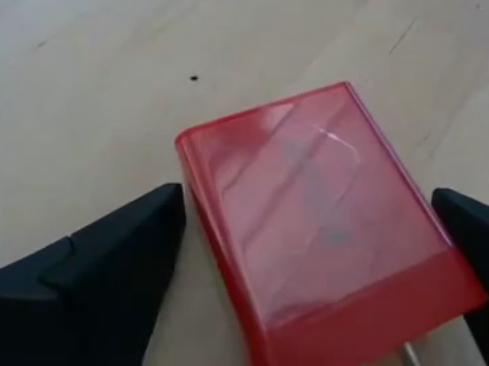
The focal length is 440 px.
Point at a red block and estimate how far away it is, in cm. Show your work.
Position in the image: (320, 217)
Edge pixels: (221, 274), (425, 200)
Size in the image = sqrt((425 - 221)**2 + (274 - 200)**2) = 217 px
Real size ~ 4.3 cm
Distance from the camera = focal length * real size / size in the image = 440 * 4.3 / 217 = 8.7 cm
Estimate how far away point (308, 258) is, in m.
0.080
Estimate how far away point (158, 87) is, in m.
0.131
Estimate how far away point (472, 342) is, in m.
0.098
